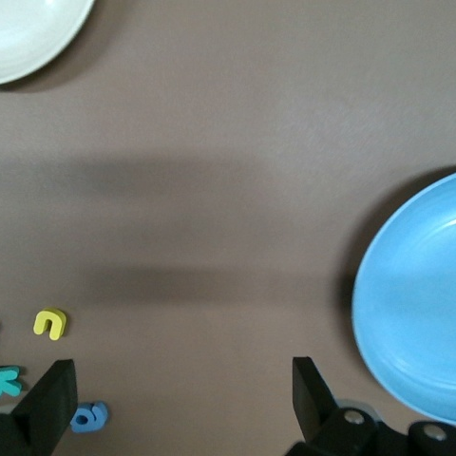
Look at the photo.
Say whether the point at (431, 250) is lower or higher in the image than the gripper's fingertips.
Higher.
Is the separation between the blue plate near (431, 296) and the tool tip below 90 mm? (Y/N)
N.
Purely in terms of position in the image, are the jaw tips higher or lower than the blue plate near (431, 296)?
Lower.
